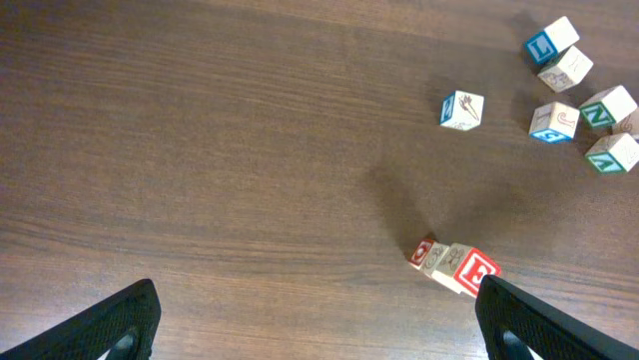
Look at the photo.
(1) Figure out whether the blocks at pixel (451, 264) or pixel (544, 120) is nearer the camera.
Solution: The blocks at pixel (451, 264) is closest.
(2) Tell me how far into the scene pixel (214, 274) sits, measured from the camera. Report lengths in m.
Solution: Its depth is about 0.320 m.
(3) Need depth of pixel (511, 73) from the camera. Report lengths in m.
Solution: That's 0.367 m.
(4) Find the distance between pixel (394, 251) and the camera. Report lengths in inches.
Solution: The camera is 13.3 in from pixel (394, 251).
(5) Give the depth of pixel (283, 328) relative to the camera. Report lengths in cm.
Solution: About 32.1 cm.
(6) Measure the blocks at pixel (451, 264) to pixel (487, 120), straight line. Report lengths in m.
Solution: ~0.185 m
